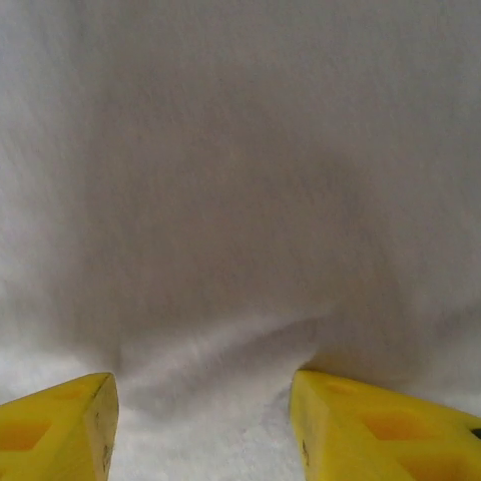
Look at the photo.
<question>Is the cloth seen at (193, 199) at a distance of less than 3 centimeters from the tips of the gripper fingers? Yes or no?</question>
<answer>No.</answer>
